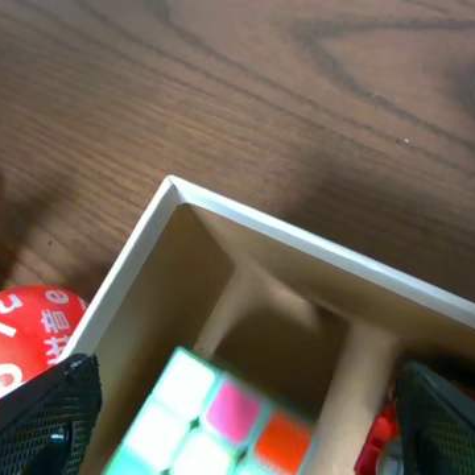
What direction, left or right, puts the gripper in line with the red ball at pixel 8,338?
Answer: Left
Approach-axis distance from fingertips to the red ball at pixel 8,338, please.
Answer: 2.2 inches
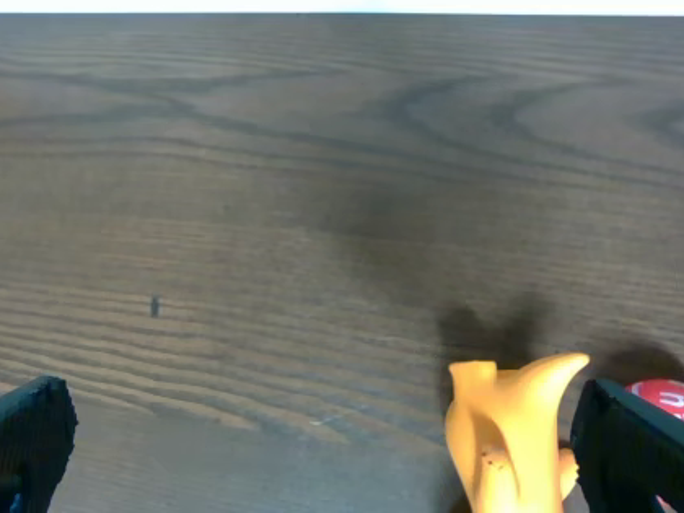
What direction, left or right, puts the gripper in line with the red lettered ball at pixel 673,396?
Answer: Right
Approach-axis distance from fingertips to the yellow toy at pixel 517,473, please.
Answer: 4.2 inches
